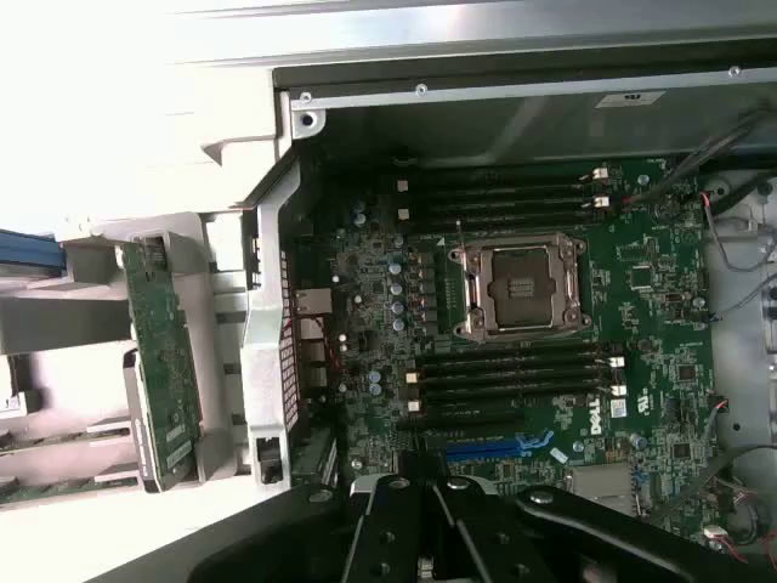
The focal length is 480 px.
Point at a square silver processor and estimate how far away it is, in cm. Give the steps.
Pixel: (522, 292)
Endpoints: (465, 291), (576, 284)
Apparent span = √((576 − 465)² + (291 − 284)²) = 111 px
Real span ≈ 8.2 cm
Distance from the camera = focal length × real span / apparent span = 480 × 8.2 / 111 = 35.5 cm
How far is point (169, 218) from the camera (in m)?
0.36
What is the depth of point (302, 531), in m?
0.09
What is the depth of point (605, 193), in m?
0.34
